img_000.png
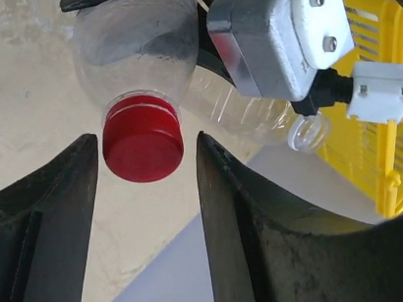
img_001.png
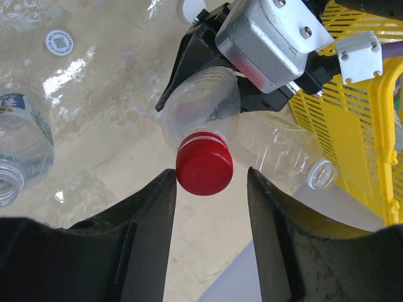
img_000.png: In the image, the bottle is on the left.
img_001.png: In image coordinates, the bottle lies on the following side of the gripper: left.
